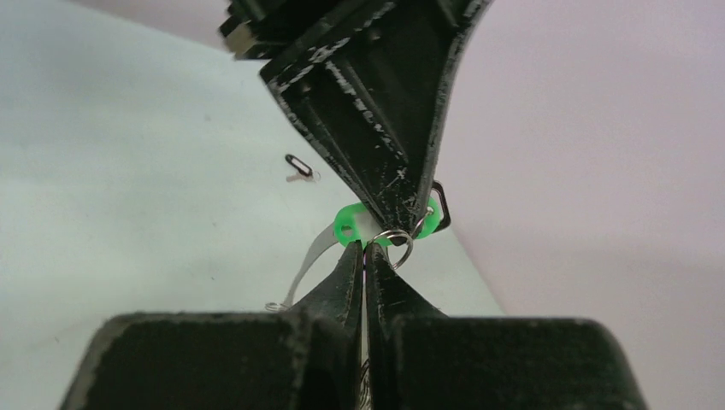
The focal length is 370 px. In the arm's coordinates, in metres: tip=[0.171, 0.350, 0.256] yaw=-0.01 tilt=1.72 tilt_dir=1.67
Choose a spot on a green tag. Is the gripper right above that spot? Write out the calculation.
Green tag: pixel (353, 217)
Spot straight below the gripper: below the image
Error right in the image ≈ -0.004 m
Error up in the image ≈ 0.018 m
Image right, in the arm's axes = (cos(yaw), sin(yaw)) = (cos(-0.01), sin(-0.01)) = (1.000, -0.010)
Image up, in the arm's axes = (-sin(yaw), cos(yaw)) = (0.010, 1.000)
Move = error right · image right + error up · image up = -0.004 · (1.000, -0.010) + 0.018 · (0.010, 1.000) = (-0.004, 0.018) m
New position = tip + move = (0.171, 0.350) + (-0.004, 0.018) = (0.167, 0.368) m
Distance to move = √((-0.004)² + 0.018²) = 0.018 m
Lined up (within 0.02 m)? 0.018 < 0.02, so yes
